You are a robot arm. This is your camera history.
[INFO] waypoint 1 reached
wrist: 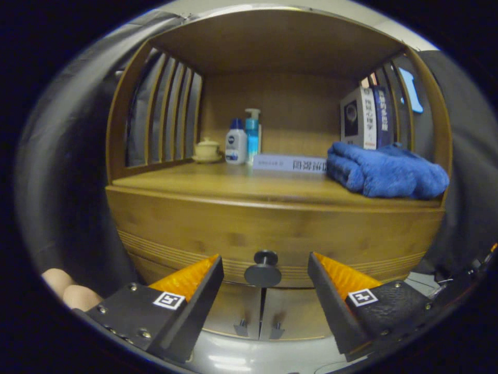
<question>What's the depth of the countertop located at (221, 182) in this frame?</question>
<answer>approximately 23.0 cm</answer>
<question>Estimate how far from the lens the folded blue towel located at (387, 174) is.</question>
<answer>approximately 14.2 cm</answer>
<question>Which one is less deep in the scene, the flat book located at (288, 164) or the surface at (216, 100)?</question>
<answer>the flat book located at (288, 164)</answer>
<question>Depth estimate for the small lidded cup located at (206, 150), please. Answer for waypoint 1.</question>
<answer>approximately 45.3 cm</answer>
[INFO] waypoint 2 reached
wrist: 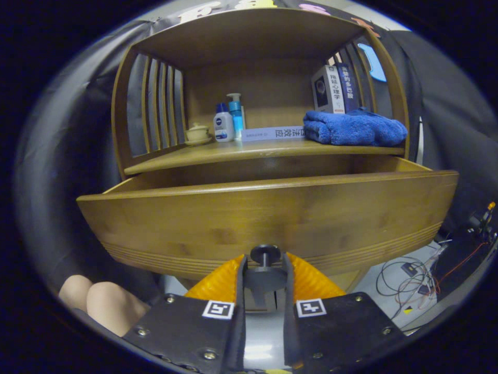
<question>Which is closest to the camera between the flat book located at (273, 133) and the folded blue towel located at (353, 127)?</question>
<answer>the folded blue towel</answer>
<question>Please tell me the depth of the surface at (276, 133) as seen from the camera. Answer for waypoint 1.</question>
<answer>approximately 49.7 cm</answer>
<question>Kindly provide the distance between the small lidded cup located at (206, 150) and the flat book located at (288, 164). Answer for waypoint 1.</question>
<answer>approximately 23.5 cm</answer>
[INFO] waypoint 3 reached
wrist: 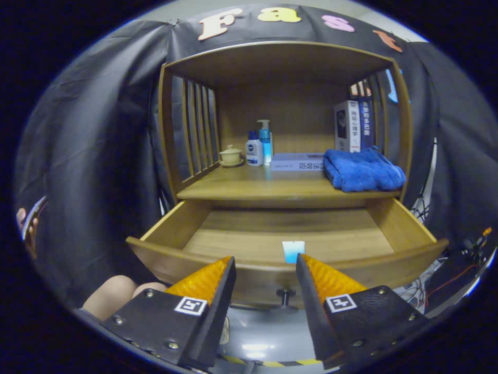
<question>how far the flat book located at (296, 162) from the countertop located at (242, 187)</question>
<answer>approximately 20.0 cm</answer>
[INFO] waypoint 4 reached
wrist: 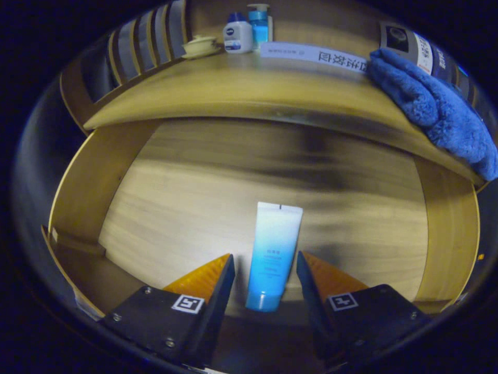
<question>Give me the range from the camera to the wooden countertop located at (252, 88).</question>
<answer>approximately 10.2 cm</answer>
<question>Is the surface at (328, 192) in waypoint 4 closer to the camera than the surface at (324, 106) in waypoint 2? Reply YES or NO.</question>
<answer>YES</answer>
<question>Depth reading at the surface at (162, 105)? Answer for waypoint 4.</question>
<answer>approximately 10.6 cm</answer>
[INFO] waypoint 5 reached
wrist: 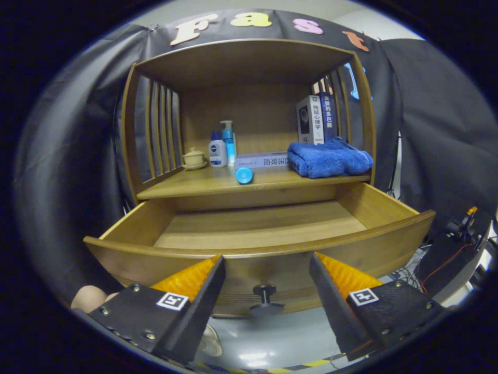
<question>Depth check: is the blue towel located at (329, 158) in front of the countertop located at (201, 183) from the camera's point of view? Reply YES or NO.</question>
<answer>YES</answer>
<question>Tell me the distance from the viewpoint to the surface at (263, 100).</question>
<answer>approximately 59.4 cm</answer>
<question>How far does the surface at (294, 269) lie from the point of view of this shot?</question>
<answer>approximately 14.4 cm</answer>
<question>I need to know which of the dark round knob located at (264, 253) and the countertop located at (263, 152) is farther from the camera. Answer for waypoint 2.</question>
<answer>the countertop</answer>
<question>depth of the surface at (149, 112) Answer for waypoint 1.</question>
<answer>approximately 28.2 cm</answer>
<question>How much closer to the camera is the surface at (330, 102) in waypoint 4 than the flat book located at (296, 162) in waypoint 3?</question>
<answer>40.2 cm</answer>
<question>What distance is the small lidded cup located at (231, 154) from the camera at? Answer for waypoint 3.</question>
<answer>approximately 59.4 cm</answer>
